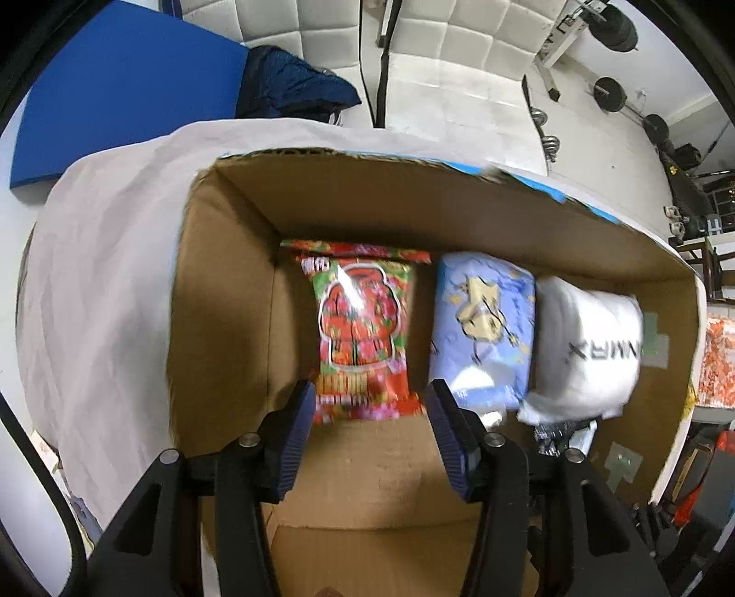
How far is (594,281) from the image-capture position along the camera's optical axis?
0.195 m

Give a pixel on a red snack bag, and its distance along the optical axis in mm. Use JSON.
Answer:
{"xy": [363, 331], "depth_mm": 158}

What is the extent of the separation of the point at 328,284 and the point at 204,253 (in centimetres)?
7.4

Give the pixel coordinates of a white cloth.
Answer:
(101, 276)

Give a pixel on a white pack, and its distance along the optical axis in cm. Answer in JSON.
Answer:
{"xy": [588, 349], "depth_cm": 14.5}

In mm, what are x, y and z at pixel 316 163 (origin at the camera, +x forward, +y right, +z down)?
(85, -18, -50)

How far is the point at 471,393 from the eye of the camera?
0.162 m

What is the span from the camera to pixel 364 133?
193mm

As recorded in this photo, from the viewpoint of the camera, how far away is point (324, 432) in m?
0.191

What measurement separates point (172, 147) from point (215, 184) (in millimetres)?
163

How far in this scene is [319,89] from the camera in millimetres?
440

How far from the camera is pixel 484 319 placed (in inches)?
6.21

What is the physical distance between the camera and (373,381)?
6.26 inches

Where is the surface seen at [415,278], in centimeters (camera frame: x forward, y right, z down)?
(18.8, 3.1, -2.2)

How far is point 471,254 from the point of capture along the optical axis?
0.163m

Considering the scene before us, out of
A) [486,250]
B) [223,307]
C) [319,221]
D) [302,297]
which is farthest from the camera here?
[302,297]

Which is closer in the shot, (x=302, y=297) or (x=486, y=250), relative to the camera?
(x=486, y=250)

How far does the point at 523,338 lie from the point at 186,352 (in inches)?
7.27

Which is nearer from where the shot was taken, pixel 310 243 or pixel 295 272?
pixel 310 243

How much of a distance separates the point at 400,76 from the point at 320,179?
66.9 centimetres

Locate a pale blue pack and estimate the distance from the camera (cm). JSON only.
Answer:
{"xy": [483, 331], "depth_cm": 15.7}
